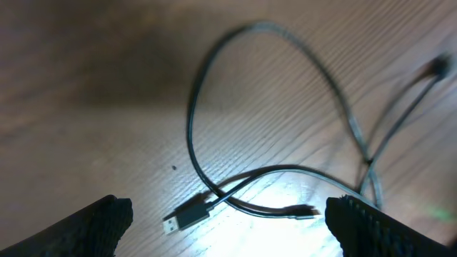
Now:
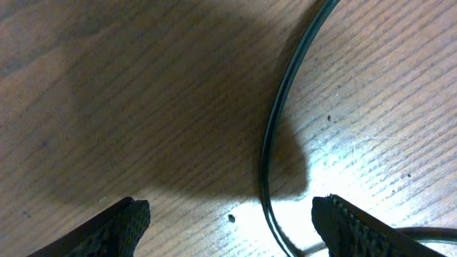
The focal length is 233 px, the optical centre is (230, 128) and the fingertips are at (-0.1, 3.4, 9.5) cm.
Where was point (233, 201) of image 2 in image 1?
[174, 157]
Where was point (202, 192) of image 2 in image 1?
[156, 153]
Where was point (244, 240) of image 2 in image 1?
[183, 182]
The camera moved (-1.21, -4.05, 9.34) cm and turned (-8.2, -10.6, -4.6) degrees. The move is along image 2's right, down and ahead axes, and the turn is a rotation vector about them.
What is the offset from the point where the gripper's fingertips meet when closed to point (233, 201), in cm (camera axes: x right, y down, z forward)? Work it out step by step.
Match in image 1: (174, 157)
Lens distortion: small
Corrected for the turn = (174, 157) rotated by (8.2, 10.6, 4.6) degrees = (218, 120)
Parallax in y = 120 - 201 = -81 px
Pixels from centre = 120 - 128 = -8 px
Depth = (focal length · move down - pixels from centre · move ahead) / parallax = (233 · (-4.05) - (-8) · 9.34) / (-81) = (-943.65 - (-74.72)) / (-81) = -868.93 / (-81) = 10.7 cm
Right of the camera = (x - centre x) · depth / focal length = (233 - 230) · 10.7 / 233 = 0.1 cm
Down from the camera = (y - centre y) · depth / focal length = (201 - 128) · 10.7 / 233 = 3.4 cm
From the fingertips = (right, down, depth) - fingertips = (0.1, 3.4, 10.7) - (-0.1, 3.4, 9.5) = (0.2, 0.0, 1.2) cm
Is that point where the fingertips would close? maybe
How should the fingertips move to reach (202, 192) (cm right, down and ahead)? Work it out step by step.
Match in image 1: (156, 153)
Lens distortion: small
Corrected for the turn = (156, 153) rotated by (8.2, 10.6, 4.6) degrees = (201, 115)
Parallax in y = 115 - 192 = -77 px
Pixels from centre = 115 - 128 = -13 px
Depth = (focal length · move down - pixels from centre · move ahead) / parallax = (233 · (-4.05) - (-13) · 9.34) / (-77) = (-943.65 - (-121.42)) / (-77) = -822.23 / (-77) = 10.7 cm
Right of the camera = (x - centre x) · depth / focal length = (202 - 230) · 10.7 / 233 = -1.3 cm
Down from the camera = (y - centre y) · depth / focal length = (192 - 128) · 10.7 / 233 = 2.9 cm
From the fingertips = (right, down, depth) - fingertips = (-1.3, 2.9, 10.7) - (-0.1, 3.4, 9.5) = (-1.2, -0.5, 1.2) cm
Is that point where the fingertips would close? maybe
